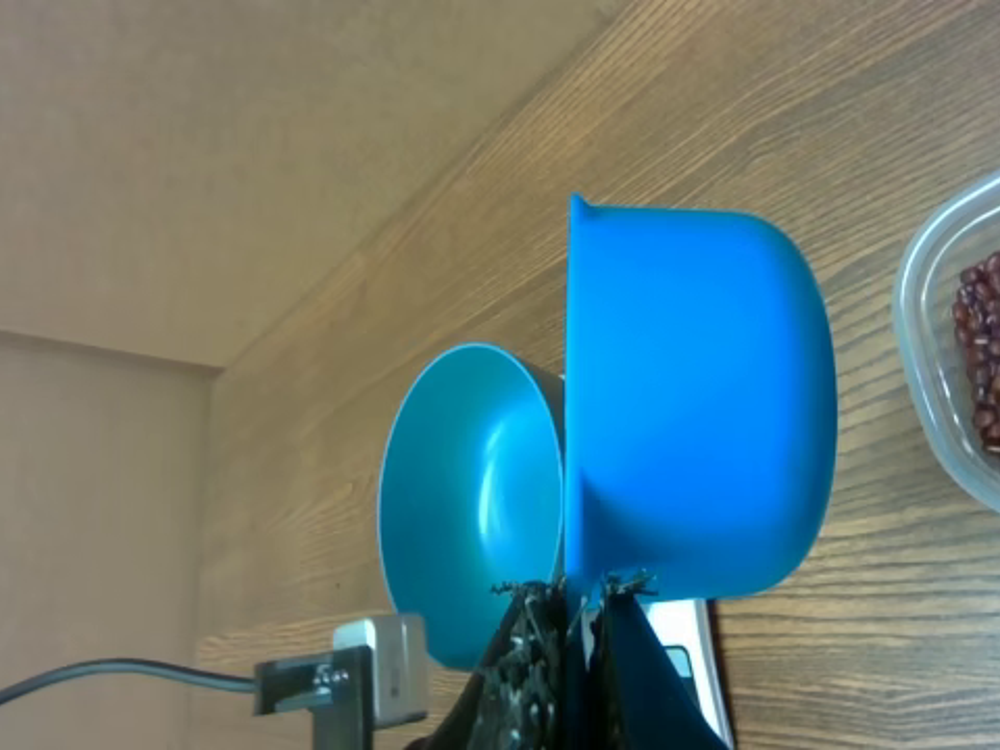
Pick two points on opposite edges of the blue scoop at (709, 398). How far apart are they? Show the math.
Real size: about 4.2 cm
Edges: (565, 398), (836, 398)
Size in the image = 836 - 565 = 271 px
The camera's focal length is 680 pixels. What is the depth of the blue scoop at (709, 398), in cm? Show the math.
Distance from the camera = focal length * real size / size in the image = 680 * 4.2 / 271 = 10.5 cm
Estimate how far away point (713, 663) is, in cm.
33.4
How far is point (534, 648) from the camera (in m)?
0.071
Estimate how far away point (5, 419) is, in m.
0.784
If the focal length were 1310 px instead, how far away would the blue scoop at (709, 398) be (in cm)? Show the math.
Distance from the camera = focal length * real size / size in the image = 1310 * 4.2 / 271 = 20.3 cm
